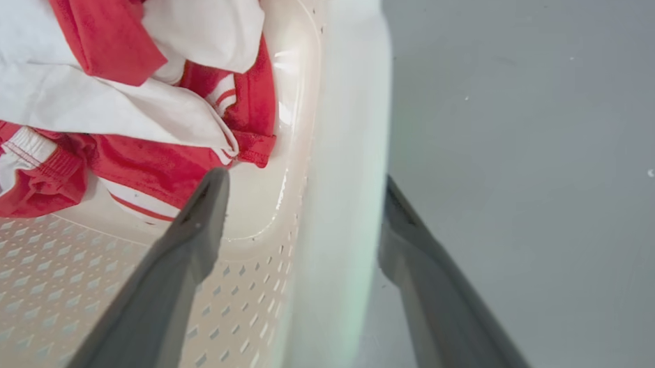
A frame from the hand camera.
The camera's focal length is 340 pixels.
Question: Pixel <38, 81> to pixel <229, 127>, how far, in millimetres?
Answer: That's roughly 109 millimetres.

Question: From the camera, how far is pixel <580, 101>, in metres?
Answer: It's about 0.210 metres away.

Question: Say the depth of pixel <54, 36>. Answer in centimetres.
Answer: 15.4 centimetres from the camera.

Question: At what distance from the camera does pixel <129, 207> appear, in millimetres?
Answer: The depth is 235 millimetres.

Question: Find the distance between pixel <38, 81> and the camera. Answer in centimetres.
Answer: 16.6 centimetres from the camera.

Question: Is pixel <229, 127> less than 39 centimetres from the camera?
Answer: yep

